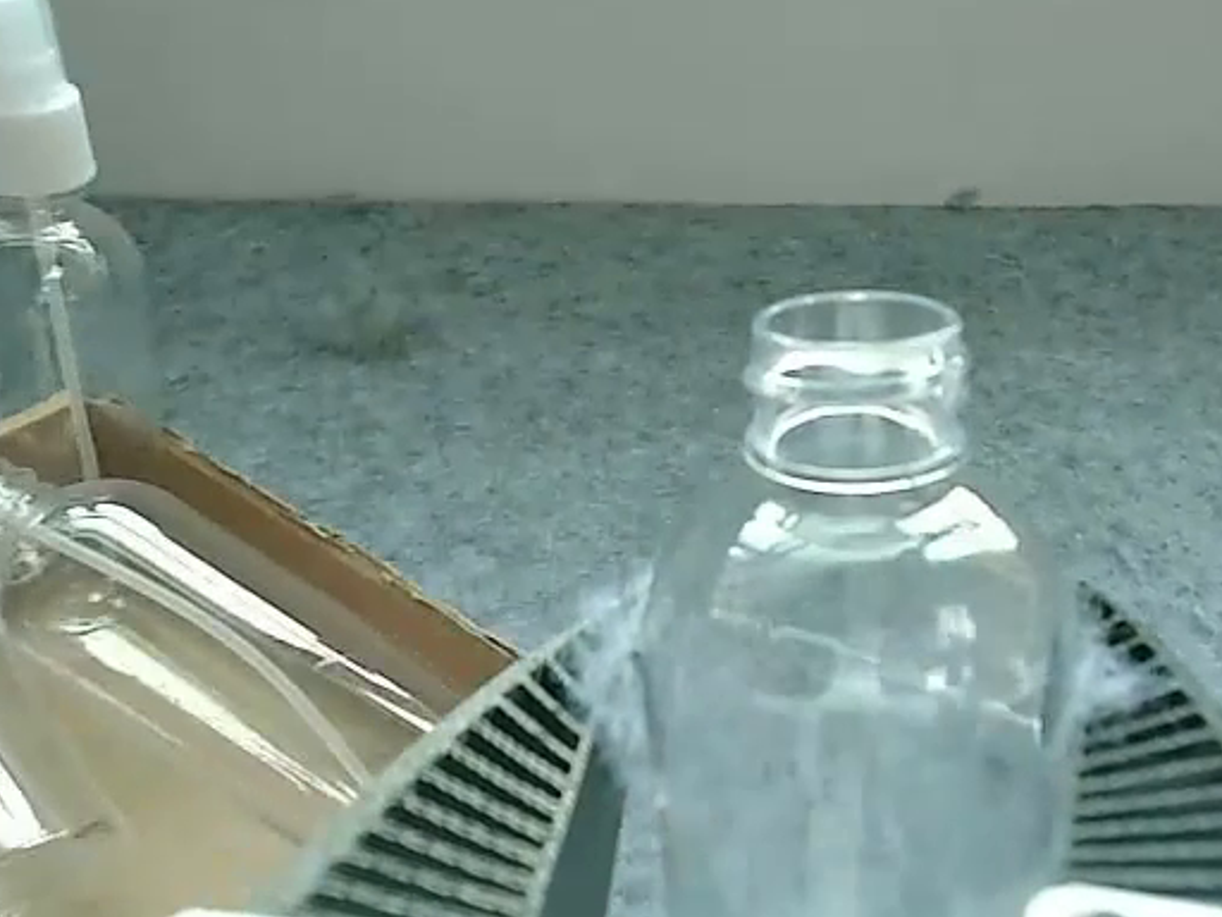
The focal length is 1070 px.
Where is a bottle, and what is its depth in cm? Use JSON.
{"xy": [855, 631], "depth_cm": 10.9}
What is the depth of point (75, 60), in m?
0.39
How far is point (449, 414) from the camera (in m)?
0.34
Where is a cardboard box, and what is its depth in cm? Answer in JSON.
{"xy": [192, 853], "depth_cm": 21.6}
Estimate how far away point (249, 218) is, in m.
0.42
